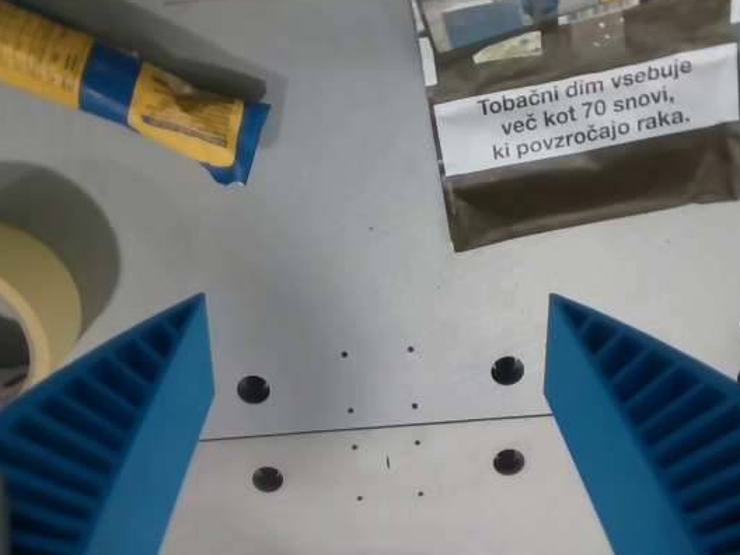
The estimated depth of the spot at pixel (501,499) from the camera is 498 mm.
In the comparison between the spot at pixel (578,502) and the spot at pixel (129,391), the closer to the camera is the spot at pixel (129,391).
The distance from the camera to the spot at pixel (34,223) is 431 mm.
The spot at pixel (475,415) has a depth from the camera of 476 mm.
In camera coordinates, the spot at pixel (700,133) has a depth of 406 mm.
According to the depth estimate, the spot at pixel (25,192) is 425 mm from the camera.
